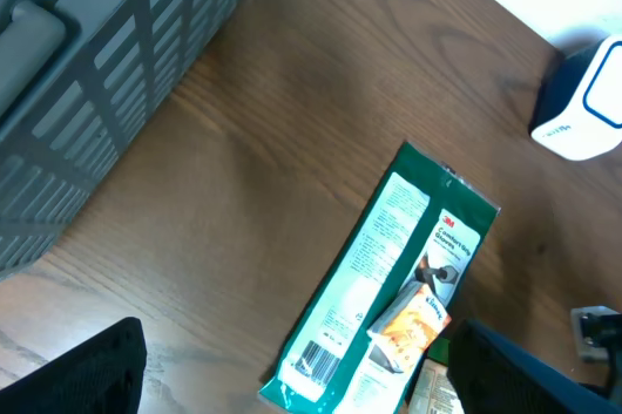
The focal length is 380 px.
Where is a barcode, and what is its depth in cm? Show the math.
Position in the image: (316, 366)
Endpoints: (301, 354), (332, 373)
Size in the image = sqrt((332 - 301)^2 + (373 - 354)^2) = 36 px
Actual size: about 3.6 cm
Distance from the camera = focal length * actual size / size in the image = 380 * 3.6 / 36 = 38.0 cm
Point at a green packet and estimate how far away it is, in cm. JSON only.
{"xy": [426, 219], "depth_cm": 41.5}
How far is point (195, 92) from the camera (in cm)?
37.2
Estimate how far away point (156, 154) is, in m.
0.356
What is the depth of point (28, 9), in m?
0.108
